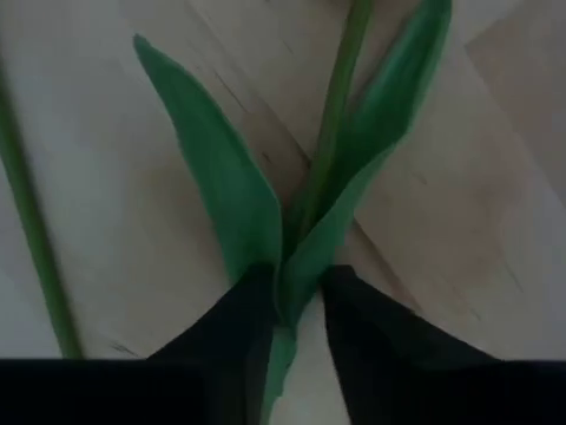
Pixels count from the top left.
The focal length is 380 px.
Report the depth value at the spot at (406, 65). [inches] Answer in a sentence.
Along the camera's viewing axis, the spot at (406, 65) is 3.3 inches out.
Along the viewing direction, how far away is the spot at (136, 280), in inches? Answer in a sentence.
The spot at (136, 280) is at a depth of 3.9 inches.
What's the z-distance of the spot at (34, 249) from the camera, in inches? Answer in a sentence.
The spot at (34, 249) appears at a camera distance of 3.8 inches.
From this vantage point, how far off is the spot at (534, 250), in inches? Answer in a sentence.
Judging by eye, the spot at (534, 250) is 4.0 inches from the camera.
